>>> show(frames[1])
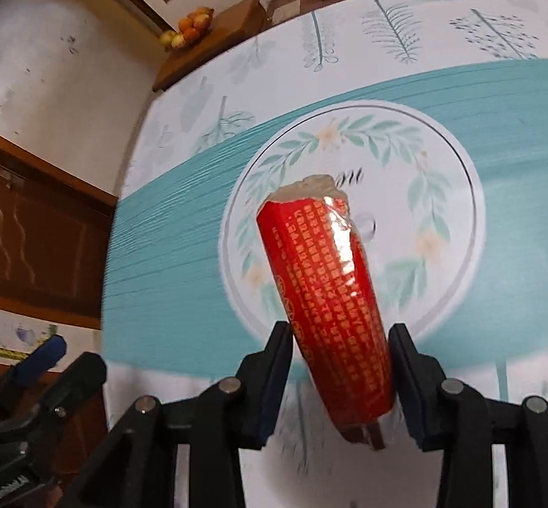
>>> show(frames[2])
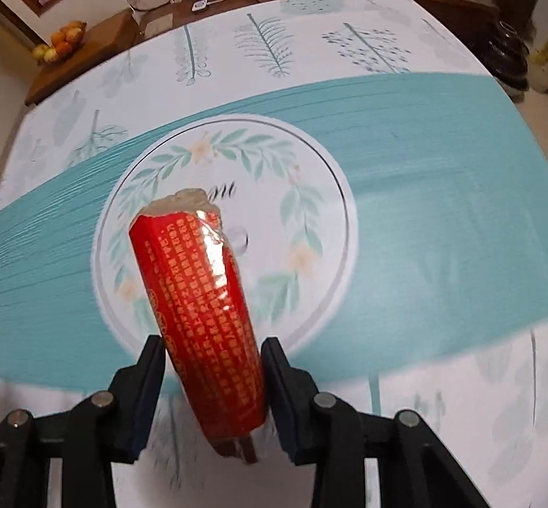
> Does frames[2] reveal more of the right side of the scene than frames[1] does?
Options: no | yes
yes
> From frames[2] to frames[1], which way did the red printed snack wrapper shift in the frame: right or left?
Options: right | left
right
